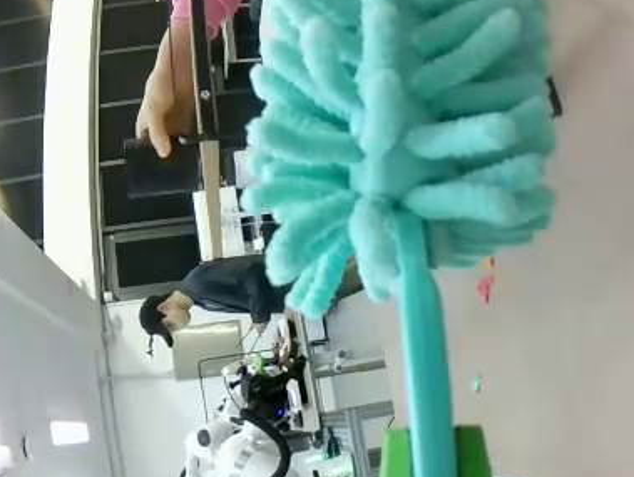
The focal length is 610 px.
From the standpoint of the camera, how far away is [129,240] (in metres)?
6.31

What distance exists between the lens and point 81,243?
5.91 metres

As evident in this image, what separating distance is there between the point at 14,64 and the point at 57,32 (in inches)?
23.72

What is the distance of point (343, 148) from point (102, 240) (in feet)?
21.30

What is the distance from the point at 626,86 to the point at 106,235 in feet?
20.79

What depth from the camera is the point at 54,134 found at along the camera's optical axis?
6.05m

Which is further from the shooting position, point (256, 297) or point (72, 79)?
point (72, 79)

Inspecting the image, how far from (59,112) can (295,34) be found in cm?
669.0

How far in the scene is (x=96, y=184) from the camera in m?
6.23

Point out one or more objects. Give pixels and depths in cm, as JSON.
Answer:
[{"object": "teal duster", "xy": [393, 82], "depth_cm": 13.8}]

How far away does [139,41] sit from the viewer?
6.51 meters

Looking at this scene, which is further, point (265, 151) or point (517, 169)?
point (265, 151)

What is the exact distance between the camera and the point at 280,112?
0.517 feet

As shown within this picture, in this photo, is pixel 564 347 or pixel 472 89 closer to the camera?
pixel 472 89

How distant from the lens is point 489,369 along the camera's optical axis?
30.75 inches

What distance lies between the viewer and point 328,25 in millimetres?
148

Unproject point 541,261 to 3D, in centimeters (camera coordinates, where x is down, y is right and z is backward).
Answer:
(2.2, 24.2, -62.8)

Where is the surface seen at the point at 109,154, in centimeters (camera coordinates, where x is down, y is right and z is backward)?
(-92.6, -223.4, -629.2)
